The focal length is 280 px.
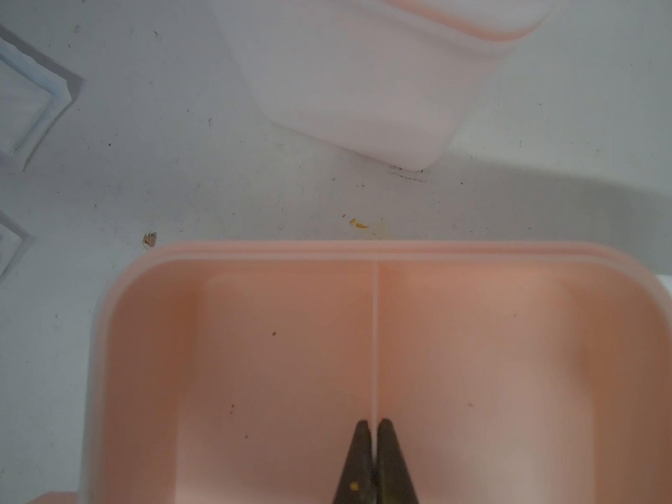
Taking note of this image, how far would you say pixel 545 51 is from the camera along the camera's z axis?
25.4cm

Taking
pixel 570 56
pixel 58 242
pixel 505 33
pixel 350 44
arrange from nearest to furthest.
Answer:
pixel 505 33, pixel 350 44, pixel 58 242, pixel 570 56

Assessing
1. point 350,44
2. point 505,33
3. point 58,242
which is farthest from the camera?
point 58,242

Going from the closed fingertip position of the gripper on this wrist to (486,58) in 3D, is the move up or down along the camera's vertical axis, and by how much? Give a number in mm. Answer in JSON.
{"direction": "up", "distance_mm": 126}

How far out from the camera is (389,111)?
15.9 cm

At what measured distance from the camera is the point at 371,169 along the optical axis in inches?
9.20

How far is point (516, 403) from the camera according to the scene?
0.102 metres

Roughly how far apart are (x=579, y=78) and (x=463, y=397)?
30.5cm

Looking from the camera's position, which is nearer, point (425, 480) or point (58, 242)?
point (425, 480)

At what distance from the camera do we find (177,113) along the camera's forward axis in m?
0.238

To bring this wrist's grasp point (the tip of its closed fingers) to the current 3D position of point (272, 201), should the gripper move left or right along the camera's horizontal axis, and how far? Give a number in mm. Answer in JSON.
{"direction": "left", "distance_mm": 56}

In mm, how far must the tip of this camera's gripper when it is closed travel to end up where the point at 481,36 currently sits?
138

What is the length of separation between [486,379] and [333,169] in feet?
0.588

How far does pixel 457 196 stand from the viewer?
232mm

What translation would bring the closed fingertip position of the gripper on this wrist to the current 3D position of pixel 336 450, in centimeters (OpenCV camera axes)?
(-0.6, 1.8, 1.6)

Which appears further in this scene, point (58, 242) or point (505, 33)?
point (58, 242)

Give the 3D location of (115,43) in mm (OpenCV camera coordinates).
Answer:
(-173, -154, 246)

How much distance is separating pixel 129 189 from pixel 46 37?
0.423 feet

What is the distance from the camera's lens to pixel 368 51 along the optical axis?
123mm

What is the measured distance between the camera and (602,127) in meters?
0.245

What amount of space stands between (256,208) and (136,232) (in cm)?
9.1

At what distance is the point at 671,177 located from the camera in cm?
24.0

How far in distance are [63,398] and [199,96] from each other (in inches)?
9.17

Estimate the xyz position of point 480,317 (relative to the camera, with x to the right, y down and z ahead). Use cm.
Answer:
(5.5, 2.3, 10.3)

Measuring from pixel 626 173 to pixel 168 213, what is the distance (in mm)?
393

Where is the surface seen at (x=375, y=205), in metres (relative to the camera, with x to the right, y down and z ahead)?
(0.034, -0.035, 0.230)
